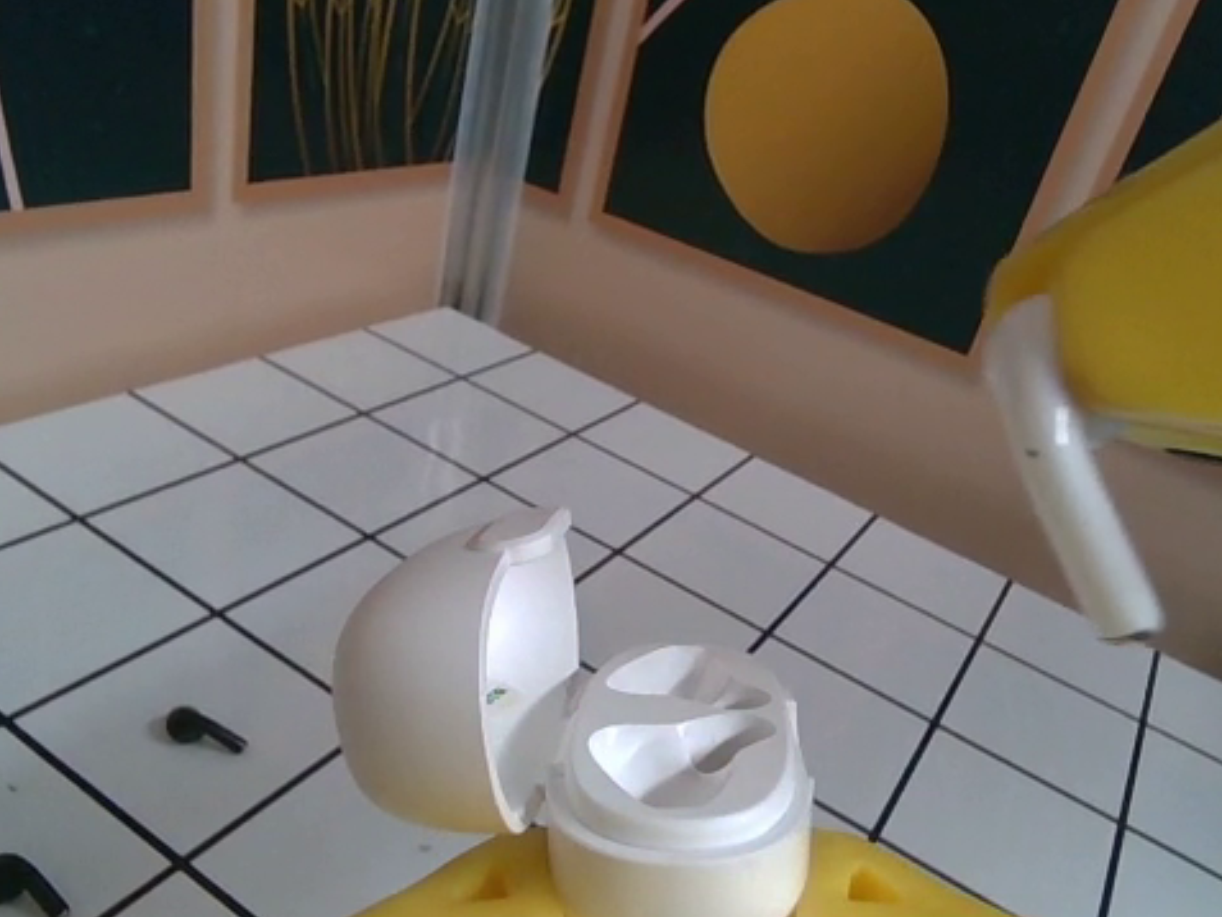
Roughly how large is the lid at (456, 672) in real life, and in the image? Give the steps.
True size ≈ 2.7 cm
Edge pixels: (456, 534), (456, 828)
Size in pixels = 828 - 534 = 294 px
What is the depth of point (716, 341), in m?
0.799
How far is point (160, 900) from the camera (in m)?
0.343
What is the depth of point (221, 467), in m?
0.568
